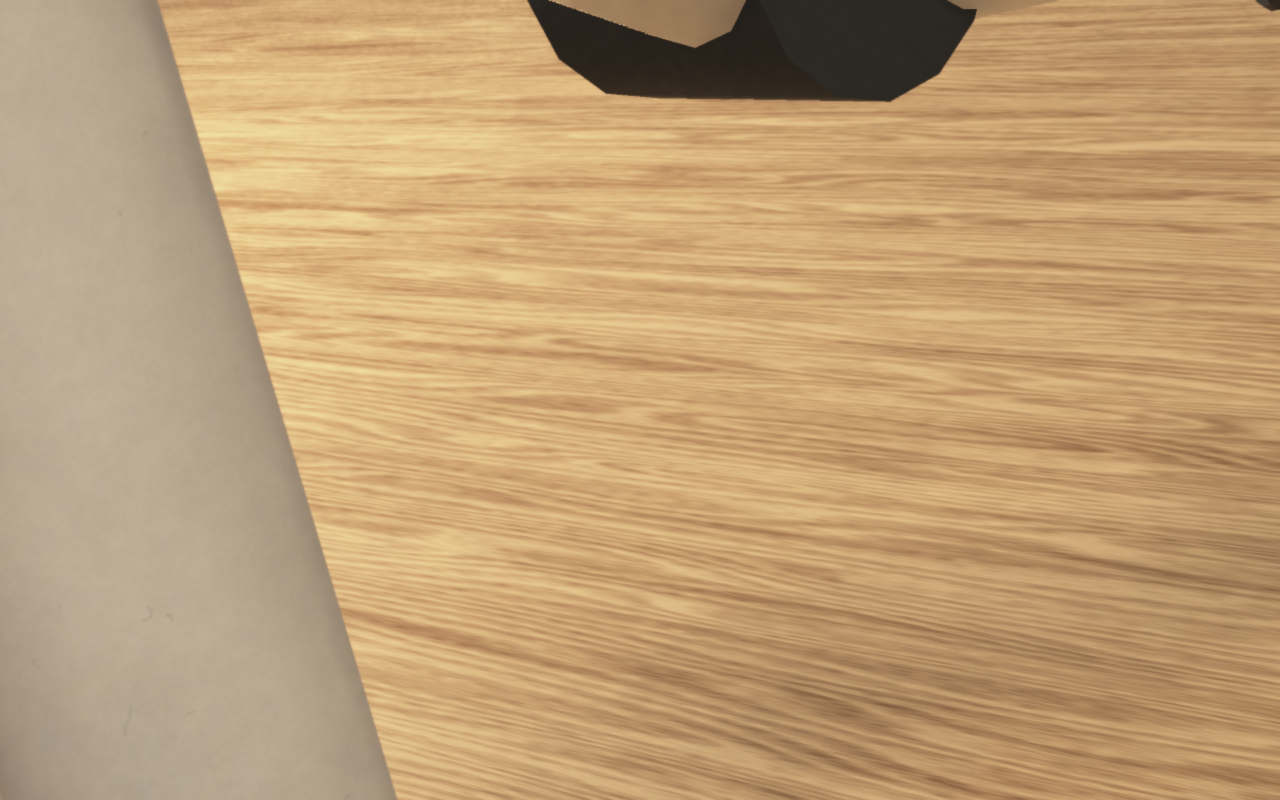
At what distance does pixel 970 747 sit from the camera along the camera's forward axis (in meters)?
0.90

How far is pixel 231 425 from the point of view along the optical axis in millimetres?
416

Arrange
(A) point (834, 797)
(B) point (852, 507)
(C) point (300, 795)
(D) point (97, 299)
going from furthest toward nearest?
(B) point (852, 507) > (A) point (834, 797) > (C) point (300, 795) > (D) point (97, 299)

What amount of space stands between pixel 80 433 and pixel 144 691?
39 millimetres

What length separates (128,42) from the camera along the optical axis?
0.40 metres

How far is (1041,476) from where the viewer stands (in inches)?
42.04

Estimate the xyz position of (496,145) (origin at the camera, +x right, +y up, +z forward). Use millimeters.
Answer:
(-84, 149, 1732)

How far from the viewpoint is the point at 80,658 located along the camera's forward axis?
16.18 inches

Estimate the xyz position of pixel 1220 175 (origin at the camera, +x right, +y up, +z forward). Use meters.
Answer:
(0.258, 0.100, 1.318)

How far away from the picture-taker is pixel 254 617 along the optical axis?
0.42m

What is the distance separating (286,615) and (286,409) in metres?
0.97

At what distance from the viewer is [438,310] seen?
57.58 inches

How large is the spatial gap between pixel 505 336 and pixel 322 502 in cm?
17.3

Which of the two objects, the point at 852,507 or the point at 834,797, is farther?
the point at 852,507

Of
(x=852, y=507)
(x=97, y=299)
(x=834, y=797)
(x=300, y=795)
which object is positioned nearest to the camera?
(x=97, y=299)

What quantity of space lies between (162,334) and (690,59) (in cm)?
27.6

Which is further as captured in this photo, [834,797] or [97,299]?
[834,797]

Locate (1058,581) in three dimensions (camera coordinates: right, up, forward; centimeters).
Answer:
(13.9, -6.0, 98.4)

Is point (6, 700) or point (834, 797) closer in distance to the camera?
point (6, 700)

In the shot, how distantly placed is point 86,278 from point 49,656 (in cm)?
5.5

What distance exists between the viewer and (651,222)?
149.9 cm

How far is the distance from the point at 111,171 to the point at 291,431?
96.1cm

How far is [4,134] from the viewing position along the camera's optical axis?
389mm
